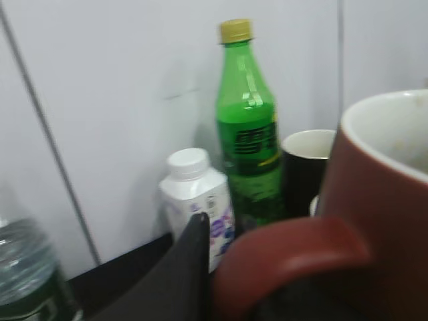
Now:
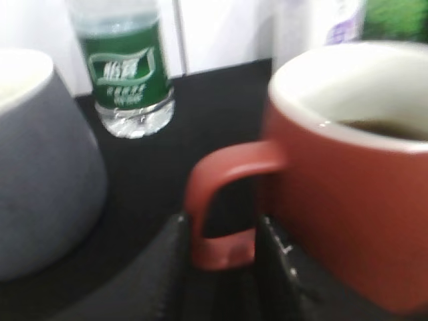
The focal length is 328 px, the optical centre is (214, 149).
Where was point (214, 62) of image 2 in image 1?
[125, 246]
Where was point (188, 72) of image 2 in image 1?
[101, 261]
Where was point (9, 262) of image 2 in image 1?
out of view
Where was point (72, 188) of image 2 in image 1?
out of view
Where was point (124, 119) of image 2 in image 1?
out of view
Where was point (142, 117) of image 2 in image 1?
out of view
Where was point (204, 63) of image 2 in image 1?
[116, 250]
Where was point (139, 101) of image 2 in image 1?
out of view
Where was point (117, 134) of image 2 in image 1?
out of view
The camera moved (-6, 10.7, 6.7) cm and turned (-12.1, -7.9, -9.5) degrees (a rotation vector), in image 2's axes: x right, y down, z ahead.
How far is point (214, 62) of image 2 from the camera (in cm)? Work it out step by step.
Same point in image 1: (125, 246)
Lens distortion: small
Without the rotation = (125, 246) rotated by (12.1, 7.9, 9.5) degrees = (166, 161)
Shift in y = 161 - 62 = 99 px
Pixels from centre = 161 - 149 = 12 px
Depth = (focal length * move down - pixels from centre * move ahead) / shift = (328 * 10.7 - 12 * 6.7) / 99 = (3509.6 - 80.4) / 99 = 3429.2 / 99 = 34.6 cm
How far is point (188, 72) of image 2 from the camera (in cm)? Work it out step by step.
Same point in image 1: (101, 261)
Lens distortion: small
Without the rotation = (101, 261) rotated by (12.1, 7.9, 9.5) degrees = (143, 171)
Shift in y = 171 - 72 = 99 px
Pixels from centre = 171 - 149 = 22 px
Depth = (focal length * move down - pixels from centre * move ahead) / shift = (328 * 10.7 - 22 * 6.7) / 99 = (3509.6 - 147.4) / 99 = 3362.2 / 99 = 34.0 cm
